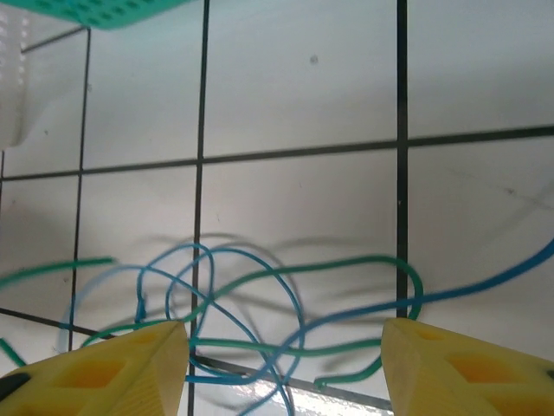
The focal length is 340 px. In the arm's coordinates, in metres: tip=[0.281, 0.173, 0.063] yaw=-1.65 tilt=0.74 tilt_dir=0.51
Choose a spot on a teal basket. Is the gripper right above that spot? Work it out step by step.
Teal basket: at (95, 13)
Spot straight below the gripper: (342, 310)
Gap right in the picture ≈ -0.119 m
Gap up in the picture ≈ 0.154 m
Picture right, in the arm's axes = (cos(yaw), sin(yaw)) = (cos(-1.65), sin(-1.65)) = (-0.079, -0.997)
Picture up, in the arm's axes = (-sin(yaw), cos(yaw)) = (0.997, -0.079)
Move = gap right × picture right + gap up × picture up = -0.119 × (-0.079, -0.997) + 0.154 × (0.997, -0.079) = (0.163, 0.106) m
Goal = tip + move = (0.281, 0.173) + (0.163, 0.106) = (0.444, 0.279) m
Length of the move = √(0.163² + 0.106²) = 0.194 m
Lined up (within 0.02 m)? 0.194 ≥ 0.02, so no
